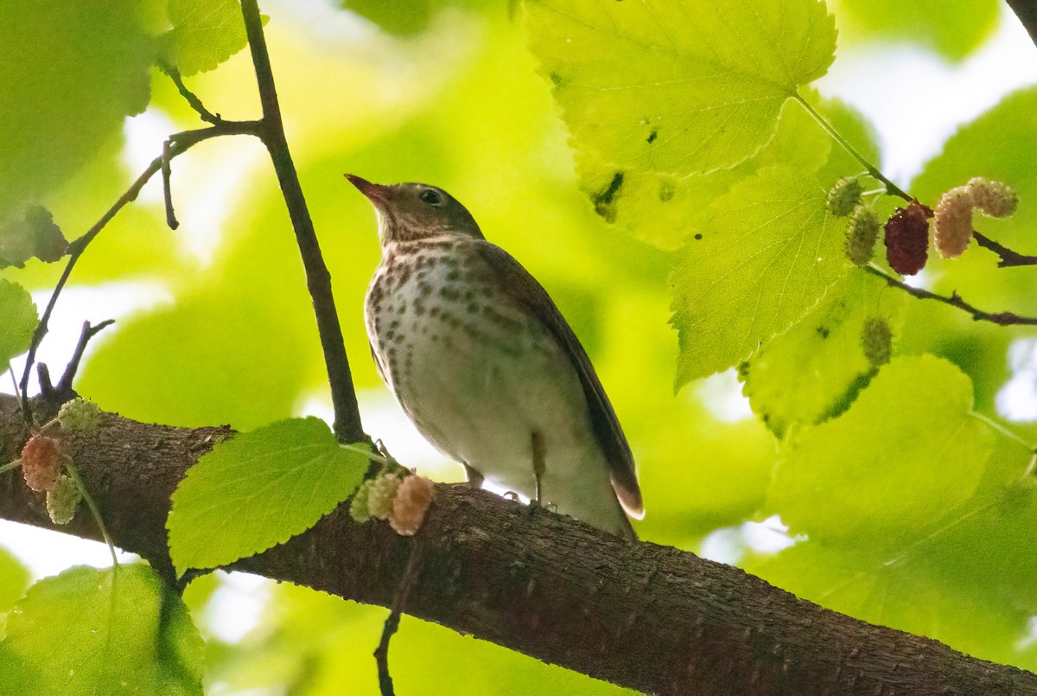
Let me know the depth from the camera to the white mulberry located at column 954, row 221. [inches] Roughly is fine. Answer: 18in, roughly.
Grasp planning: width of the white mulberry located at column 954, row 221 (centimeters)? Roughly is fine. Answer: It's about 1cm across.
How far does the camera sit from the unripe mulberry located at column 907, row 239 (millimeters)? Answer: About 458mm from the camera.
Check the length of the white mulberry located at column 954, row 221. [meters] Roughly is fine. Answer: Looks like 0.02m.
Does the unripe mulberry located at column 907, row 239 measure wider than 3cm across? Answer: No.
